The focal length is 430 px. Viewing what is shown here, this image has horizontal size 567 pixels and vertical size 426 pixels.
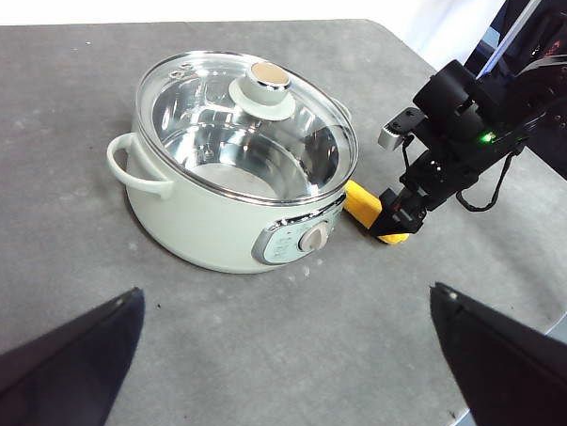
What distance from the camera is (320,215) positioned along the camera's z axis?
42.4cm

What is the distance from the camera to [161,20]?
0.805 metres

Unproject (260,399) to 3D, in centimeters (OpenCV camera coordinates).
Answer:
(-2.1, 17.6, 40.6)

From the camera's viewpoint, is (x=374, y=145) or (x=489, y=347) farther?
(x=374, y=145)

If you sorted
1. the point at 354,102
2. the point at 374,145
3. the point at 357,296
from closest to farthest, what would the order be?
the point at 357,296, the point at 374,145, the point at 354,102

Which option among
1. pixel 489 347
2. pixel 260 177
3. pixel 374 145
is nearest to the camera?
pixel 489 347

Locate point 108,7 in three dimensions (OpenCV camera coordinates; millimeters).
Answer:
(-296, -349, 730)

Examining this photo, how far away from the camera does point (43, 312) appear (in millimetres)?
399

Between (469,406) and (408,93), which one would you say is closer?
(469,406)

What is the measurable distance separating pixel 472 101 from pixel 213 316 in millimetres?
340

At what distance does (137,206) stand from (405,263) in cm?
35.1

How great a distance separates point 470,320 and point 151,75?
42.4 centimetres

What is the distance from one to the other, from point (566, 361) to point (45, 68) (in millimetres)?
707

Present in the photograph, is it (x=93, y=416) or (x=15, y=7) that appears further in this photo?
(x=15, y=7)

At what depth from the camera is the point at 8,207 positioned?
18.05 inches

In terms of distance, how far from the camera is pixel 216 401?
1.288 ft

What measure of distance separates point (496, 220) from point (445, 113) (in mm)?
350

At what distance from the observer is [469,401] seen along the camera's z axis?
0.363ft

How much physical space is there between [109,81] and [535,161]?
819 mm

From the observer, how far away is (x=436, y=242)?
62.6 cm

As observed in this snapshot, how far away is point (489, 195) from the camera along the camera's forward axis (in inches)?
29.49

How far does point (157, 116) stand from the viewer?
43.5 centimetres

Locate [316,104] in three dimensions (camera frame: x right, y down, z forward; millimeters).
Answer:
(41, -135, 532)
